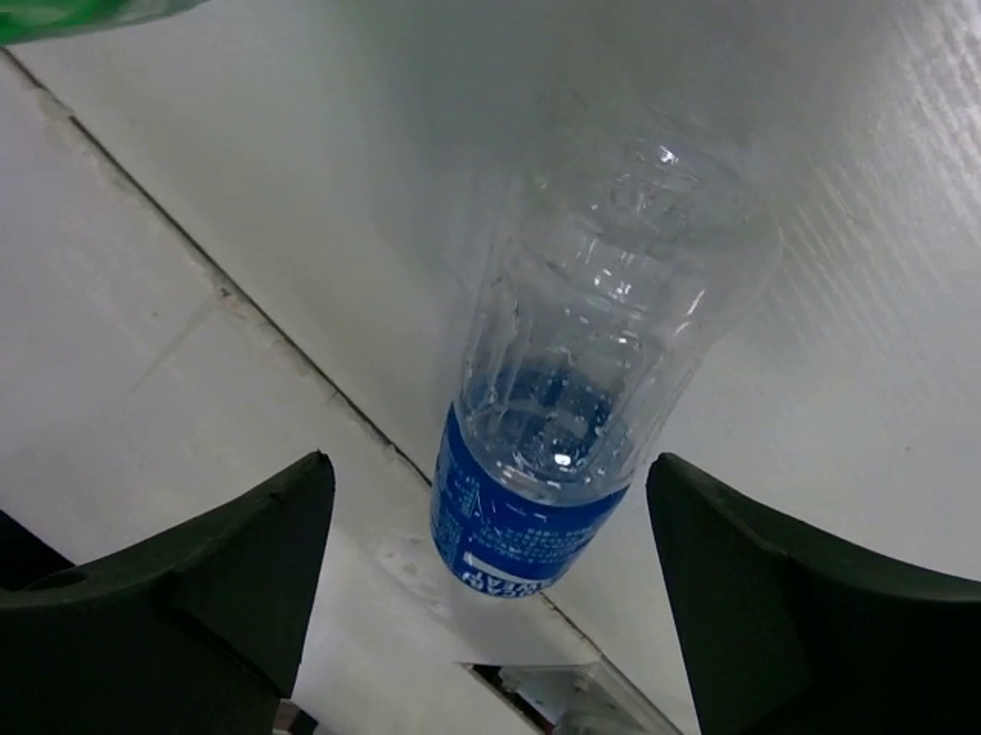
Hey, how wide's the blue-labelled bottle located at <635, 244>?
Approximately 78 mm.
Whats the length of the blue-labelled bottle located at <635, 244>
About 167 mm, I think.
